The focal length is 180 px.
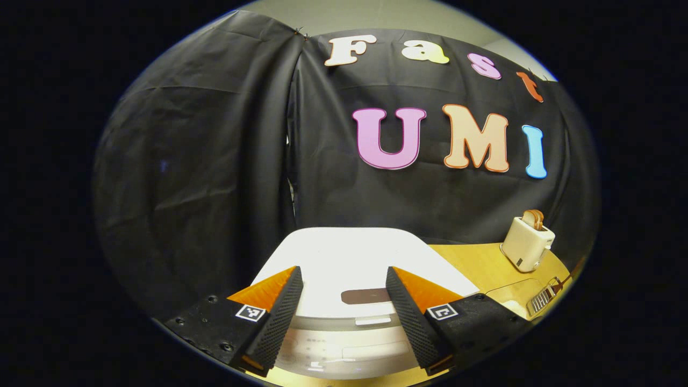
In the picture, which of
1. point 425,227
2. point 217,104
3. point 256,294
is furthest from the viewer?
point 425,227

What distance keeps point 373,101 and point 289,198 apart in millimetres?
616

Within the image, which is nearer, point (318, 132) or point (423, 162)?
point (423, 162)

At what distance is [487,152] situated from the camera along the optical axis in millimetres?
490

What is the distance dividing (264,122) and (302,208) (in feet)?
1.472

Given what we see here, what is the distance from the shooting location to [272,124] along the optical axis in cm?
60.4

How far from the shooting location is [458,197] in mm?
600

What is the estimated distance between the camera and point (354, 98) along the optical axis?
64.9 centimetres

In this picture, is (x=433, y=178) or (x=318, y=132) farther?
(x=318, y=132)

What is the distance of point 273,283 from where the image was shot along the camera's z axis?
0.351 feet

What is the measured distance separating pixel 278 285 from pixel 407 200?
65.8 cm

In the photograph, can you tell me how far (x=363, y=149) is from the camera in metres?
0.685

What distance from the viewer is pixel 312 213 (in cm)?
75.2

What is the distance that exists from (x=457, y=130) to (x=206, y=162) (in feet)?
2.831

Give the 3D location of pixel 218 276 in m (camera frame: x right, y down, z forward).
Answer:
(-0.394, 0.278, 0.385)

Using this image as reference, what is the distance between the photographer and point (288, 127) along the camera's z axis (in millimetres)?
690

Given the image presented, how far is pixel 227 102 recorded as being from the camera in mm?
379

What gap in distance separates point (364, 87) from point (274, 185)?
2.063 feet

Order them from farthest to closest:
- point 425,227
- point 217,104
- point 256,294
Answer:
point 425,227
point 217,104
point 256,294

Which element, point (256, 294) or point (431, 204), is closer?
point (256, 294)

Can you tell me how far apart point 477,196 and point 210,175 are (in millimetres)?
966

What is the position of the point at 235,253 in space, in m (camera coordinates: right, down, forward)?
(-0.363, 0.211, 0.473)

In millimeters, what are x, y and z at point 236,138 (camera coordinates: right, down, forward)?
(-349, -220, 452)
